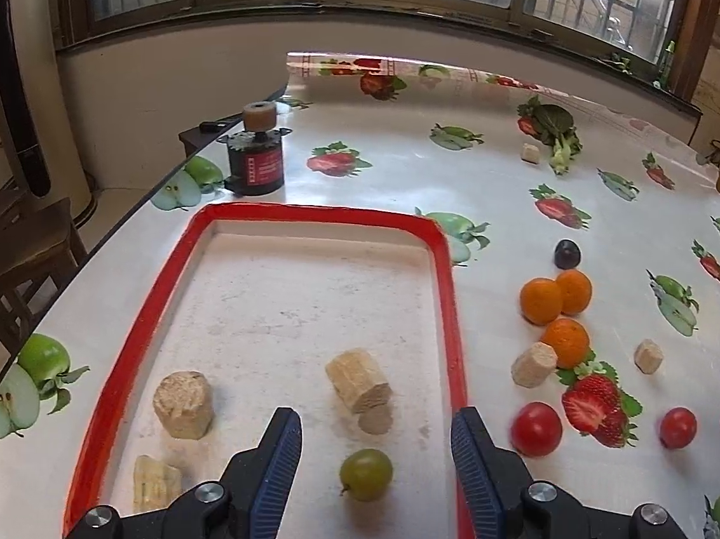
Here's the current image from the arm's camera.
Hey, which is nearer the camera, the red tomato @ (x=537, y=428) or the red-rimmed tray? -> When the red tomato @ (x=537, y=428) and the red-rimmed tray are compared by distance to the camera, the closer is the red tomato.
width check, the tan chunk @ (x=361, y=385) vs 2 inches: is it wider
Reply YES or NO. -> NO
